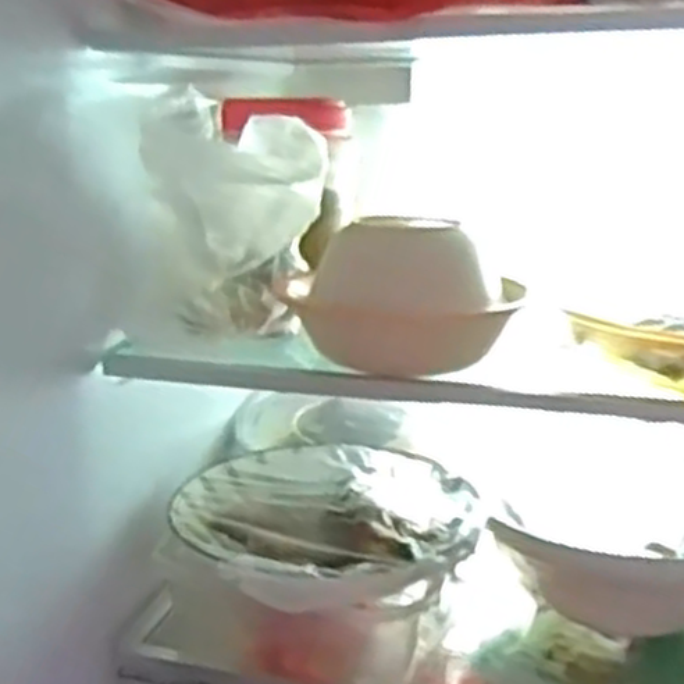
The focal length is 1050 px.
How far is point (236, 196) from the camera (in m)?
0.527
